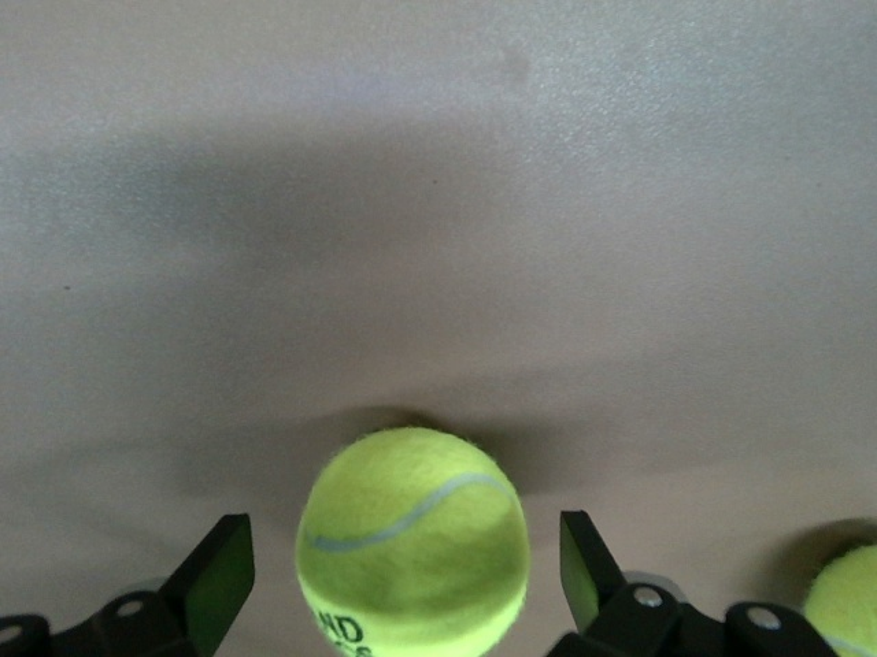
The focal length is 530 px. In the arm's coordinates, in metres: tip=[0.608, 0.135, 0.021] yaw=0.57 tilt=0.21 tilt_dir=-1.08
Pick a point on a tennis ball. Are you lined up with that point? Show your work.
Tennis ball: pixel (411, 537)
Where the gripper would land: (406, 523)
Gap right in the picture ≈ 0.003 m
Gap up in the picture ≈ 0.018 m (measured in the arm's xy plane; from this camera angle, the point appears below the landing spot)
Picture right, in the arm's axes = (cos(yaw), sin(yaw)) = (cos(0.57), sin(0.57)) = (0.842, 0.540)
Picture up, in the arm's axes = (-sin(yaw), cos(yaw)) = (-0.540, 0.842)
Move = gap right × picture right + gap up × picture up = 0.003 × (0.842, 0.540) + 0.018 × (-0.540, 0.842) = (-0.007, 0.017) m
Goal = tip + move = (0.608, 0.135) + (-0.007, 0.017) = (0.601, 0.152) m
Distance to move = √((-0.007)² + 0.017²) = 0.018 m
Lined up (within 0.02 m)? 0.018 < 0.02, so yes
